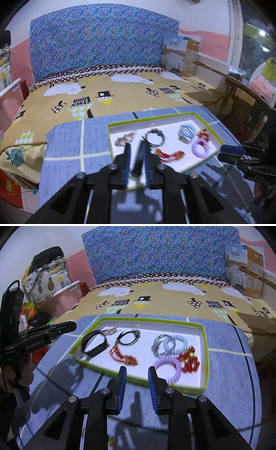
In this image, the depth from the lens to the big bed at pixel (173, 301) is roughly 56.7 cm.
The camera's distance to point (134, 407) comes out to 14.7 cm.
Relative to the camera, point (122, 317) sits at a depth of 29.2 cm.
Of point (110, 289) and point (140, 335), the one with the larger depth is point (110, 289).
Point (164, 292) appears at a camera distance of 68.9 cm.
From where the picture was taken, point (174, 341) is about 22.4 cm away.
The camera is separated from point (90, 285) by 131.6 cm.
